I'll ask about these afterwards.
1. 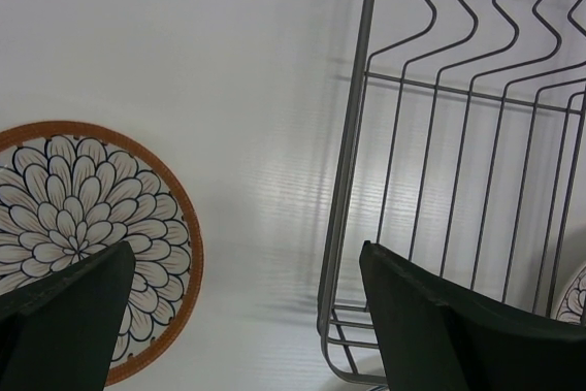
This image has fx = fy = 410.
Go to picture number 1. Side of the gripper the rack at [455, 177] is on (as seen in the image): right
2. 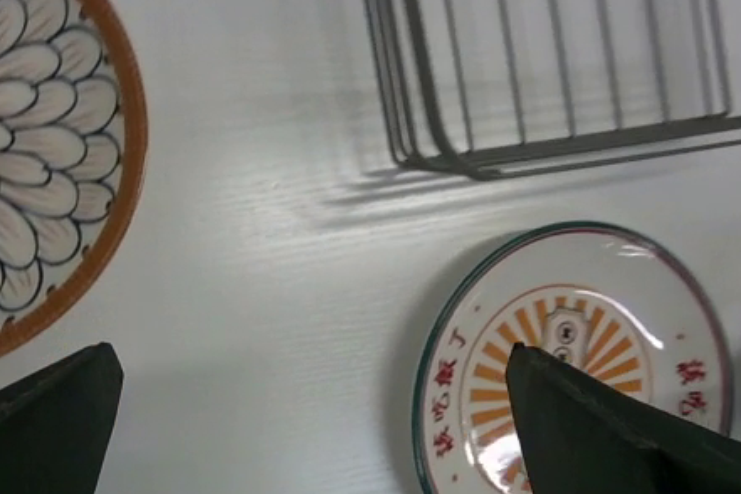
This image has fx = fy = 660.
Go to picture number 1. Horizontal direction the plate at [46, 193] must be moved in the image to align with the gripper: right.
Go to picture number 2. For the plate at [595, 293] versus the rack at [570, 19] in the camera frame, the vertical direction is down.
